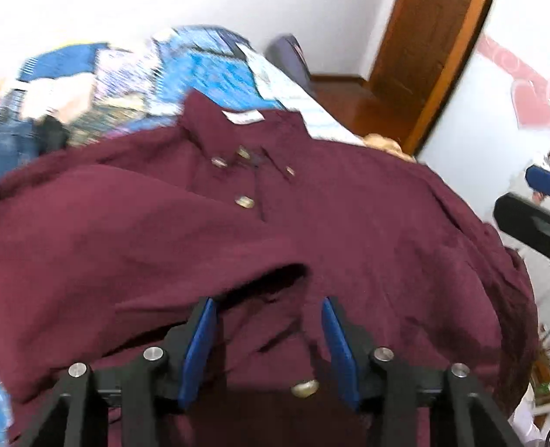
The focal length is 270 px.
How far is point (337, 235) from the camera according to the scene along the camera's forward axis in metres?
0.254

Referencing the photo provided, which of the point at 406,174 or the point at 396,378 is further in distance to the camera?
the point at 406,174

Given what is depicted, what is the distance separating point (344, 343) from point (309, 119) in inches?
18.14

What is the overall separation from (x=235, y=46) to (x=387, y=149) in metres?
0.469

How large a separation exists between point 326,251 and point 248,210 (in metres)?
0.082

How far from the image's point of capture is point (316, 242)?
0.241 meters

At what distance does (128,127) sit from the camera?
0.960ft

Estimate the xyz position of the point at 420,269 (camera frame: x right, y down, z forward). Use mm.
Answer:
(145, 44, 236)

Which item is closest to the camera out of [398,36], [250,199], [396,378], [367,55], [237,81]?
[396,378]

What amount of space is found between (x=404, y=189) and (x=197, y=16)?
1.401 metres

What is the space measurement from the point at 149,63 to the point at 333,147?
1.531ft

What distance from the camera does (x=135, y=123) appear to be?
0.297 m

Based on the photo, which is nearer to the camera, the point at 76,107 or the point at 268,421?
the point at 268,421

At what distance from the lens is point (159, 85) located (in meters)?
0.432

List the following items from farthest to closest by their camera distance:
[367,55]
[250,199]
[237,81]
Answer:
[367,55], [237,81], [250,199]

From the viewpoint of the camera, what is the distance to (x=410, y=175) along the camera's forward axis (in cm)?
37.1

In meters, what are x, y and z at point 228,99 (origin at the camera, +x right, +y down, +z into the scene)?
(-0.090, -0.247, 0.483)

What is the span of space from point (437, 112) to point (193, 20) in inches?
51.01

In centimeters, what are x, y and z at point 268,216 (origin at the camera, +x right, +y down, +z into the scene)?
(-0.6, -0.7, 24.9)

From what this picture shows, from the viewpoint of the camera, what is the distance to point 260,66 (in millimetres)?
577

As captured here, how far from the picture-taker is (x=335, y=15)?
1.395 metres

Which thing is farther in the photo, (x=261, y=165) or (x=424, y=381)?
(x=261, y=165)

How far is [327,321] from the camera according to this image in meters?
0.099
